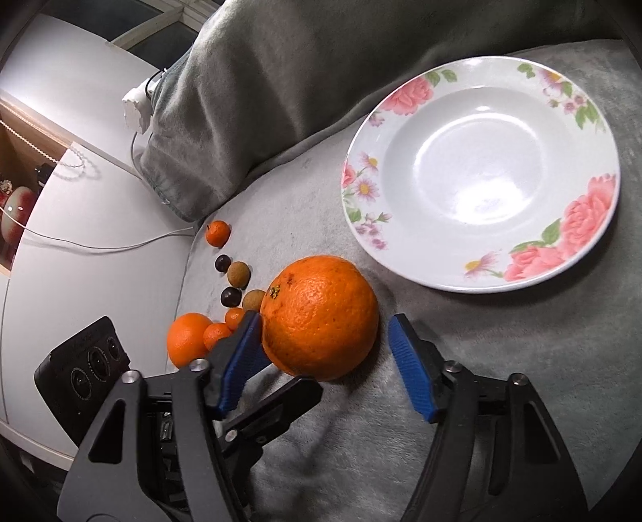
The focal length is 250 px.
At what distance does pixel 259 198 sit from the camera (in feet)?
1.059

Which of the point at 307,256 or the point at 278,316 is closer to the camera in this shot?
the point at 278,316

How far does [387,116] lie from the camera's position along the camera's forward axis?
6.50 inches

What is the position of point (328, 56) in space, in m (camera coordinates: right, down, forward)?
(0.007, -0.196, 0.179)

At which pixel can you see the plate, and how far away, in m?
[481, 172], 0.119 m

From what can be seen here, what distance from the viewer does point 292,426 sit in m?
0.143

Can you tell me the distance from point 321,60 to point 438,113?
12.8 centimetres

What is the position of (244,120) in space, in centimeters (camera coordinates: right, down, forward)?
(-9.6, -17.3, 26.1)

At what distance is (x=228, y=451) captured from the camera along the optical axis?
0.256 ft

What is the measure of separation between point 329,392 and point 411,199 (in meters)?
0.132

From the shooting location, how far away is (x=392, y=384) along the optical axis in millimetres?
115

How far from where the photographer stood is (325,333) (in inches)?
4.23

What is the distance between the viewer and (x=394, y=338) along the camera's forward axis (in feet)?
0.349

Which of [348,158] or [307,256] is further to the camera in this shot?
[307,256]

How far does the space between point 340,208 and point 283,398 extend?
151mm

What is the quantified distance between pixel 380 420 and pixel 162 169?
48.5 centimetres

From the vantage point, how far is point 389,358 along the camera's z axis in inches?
4.87

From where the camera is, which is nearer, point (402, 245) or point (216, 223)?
point (402, 245)

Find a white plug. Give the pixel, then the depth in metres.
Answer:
(138,108), 0.246 metres

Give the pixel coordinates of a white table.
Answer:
(80, 257)
